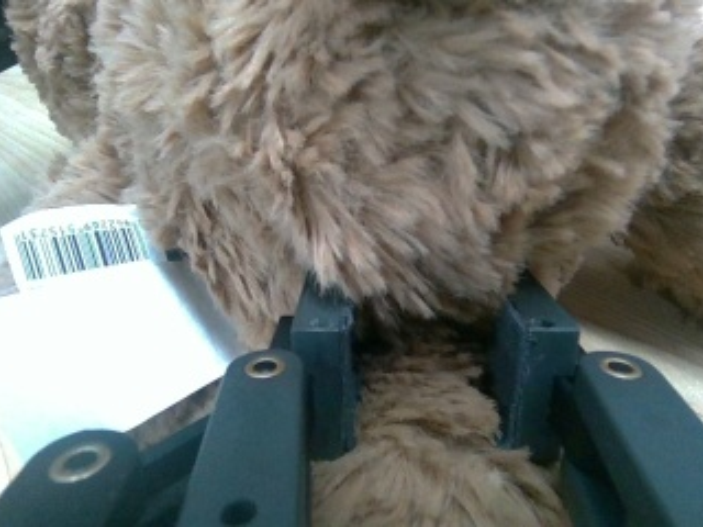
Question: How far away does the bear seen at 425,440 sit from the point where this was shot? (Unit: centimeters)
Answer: About 7.5 cm

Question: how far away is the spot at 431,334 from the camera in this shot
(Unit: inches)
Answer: About 3.4 in

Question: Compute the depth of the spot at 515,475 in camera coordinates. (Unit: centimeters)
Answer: About 7.3 cm

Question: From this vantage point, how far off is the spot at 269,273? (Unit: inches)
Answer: About 3.5 in

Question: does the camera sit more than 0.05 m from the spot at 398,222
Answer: Yes

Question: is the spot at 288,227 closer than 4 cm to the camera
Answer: No

